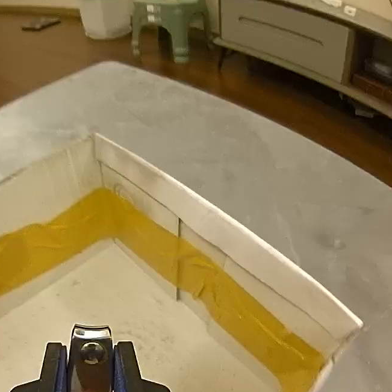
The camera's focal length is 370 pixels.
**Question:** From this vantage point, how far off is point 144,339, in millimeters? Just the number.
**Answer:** 268

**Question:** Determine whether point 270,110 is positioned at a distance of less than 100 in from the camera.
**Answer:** yes

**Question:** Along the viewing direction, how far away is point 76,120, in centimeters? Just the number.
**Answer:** 51.7

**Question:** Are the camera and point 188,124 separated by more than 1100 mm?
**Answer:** no

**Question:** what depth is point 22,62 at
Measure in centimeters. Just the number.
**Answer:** 195.4

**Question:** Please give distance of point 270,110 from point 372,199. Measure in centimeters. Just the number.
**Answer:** 114.4

